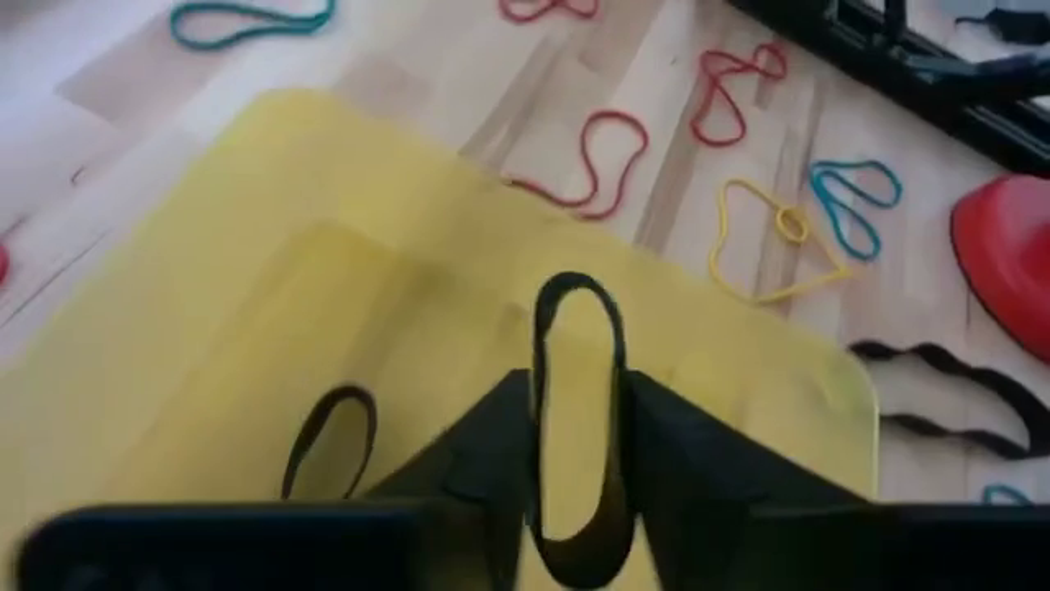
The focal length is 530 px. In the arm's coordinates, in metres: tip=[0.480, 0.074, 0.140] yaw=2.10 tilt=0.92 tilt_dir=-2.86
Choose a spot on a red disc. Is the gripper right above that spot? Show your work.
Red disc: pixel (1001, 215)
Spot straight below the gripper: (464, 498)
Offset right in the picture ≈ 0.346 m
Offset up in the picture ≈ 0.189 m
Picture right, in the arm's axes = (cos(yaw), sin(yaw)) = (cos(2.10), sin(2.10)) = (-0.505, 0.863)
Picture up, in the arm's axes = (-sin(yaw), cos(yaw)) = (-0.863, -0.505)
Move = offset right × picture right + offset up × picture up = 0.346 × (-0.505, 0.863) + 0.189 × (-0.863, -0.505) = (-0.338, 0.203) m
Goal = tip + move = (0.480, 0.074) + (-0.338, 0.203) = (0.142, 0.277) m
Distance to move = √((-0.338)² + 0.203²) = 0.394 m
Lined up (within 0.02 m)? 0.394 ≥ 0.02, so no
